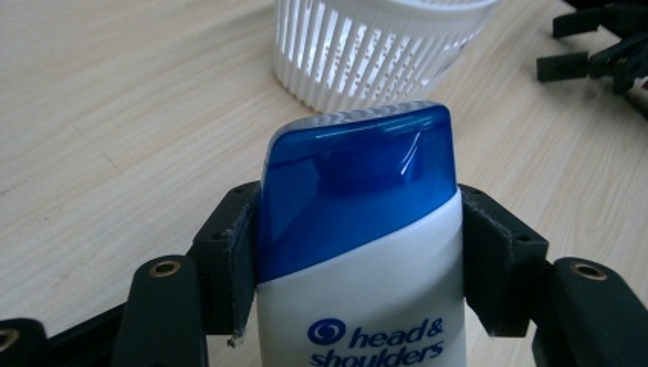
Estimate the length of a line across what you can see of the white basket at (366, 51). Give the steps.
True size ≈ 12.0 cm
Opposite edges: (274, 56), (457, 56)
Size in pixels = 457 − 274 = 183 px
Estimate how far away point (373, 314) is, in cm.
7.7
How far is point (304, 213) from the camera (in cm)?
7.6
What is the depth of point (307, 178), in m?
0.07
